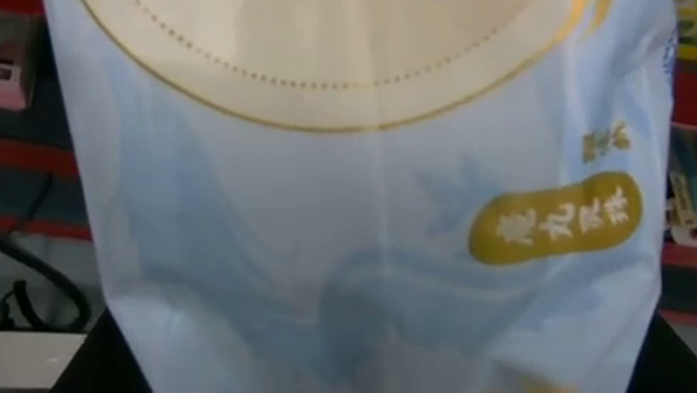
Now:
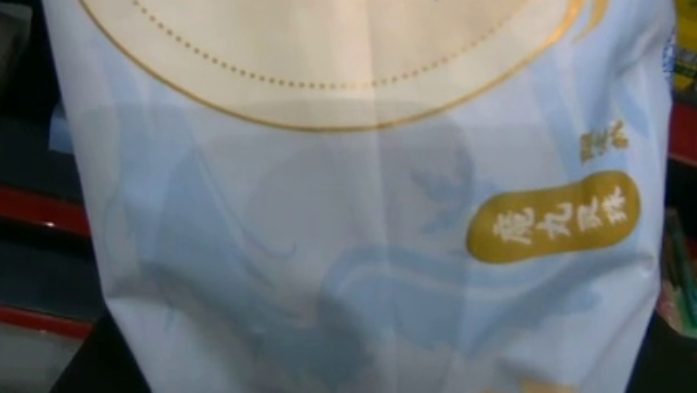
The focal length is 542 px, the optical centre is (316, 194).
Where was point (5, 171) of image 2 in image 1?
[58, 134]
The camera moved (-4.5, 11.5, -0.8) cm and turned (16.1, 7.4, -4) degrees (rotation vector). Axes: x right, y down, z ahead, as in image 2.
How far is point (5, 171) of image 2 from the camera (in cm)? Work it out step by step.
Match in image 1: (58, 134)
Lens distortion: small
With the camera's turn undone = (58, 134) rotated by (-16.1, -7.4, 4) degrees = (-36, 267)
Shift in y = 267 − 171 = 96 px
Pixels from centre = 267 − 194 = 73 px
Depth = (focal length × move down − pixels from centre × move ahead) ÷ shift = (542 × 11.5 − 73 × (-0.8)) ÷ 96 = (6233 − (-58.4)) ÷ 96 = 6291.4 ÷ 96 = 65.5 cm
